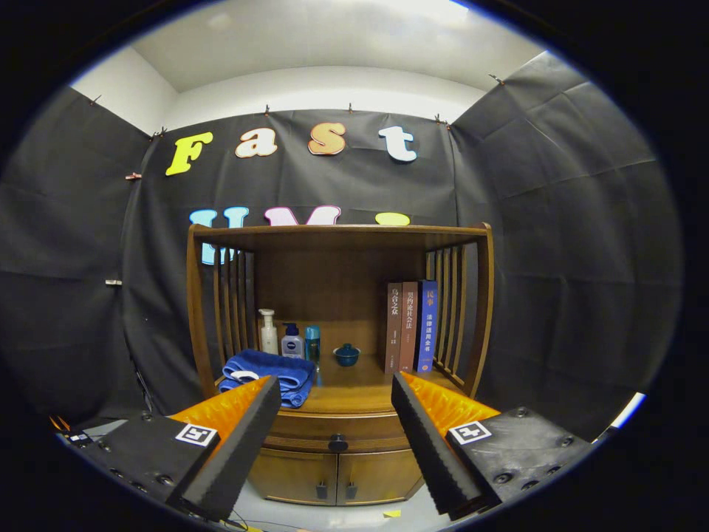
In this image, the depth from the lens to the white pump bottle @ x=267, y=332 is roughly 584 millimetres.
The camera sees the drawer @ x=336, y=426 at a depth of 352 millimetres.
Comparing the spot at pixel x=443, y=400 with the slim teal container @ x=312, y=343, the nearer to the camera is the spot at pixel x=443, y=400.
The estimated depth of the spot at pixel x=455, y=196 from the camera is 1315 millimetres.
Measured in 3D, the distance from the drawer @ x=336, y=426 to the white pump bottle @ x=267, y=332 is 336 millimetres.
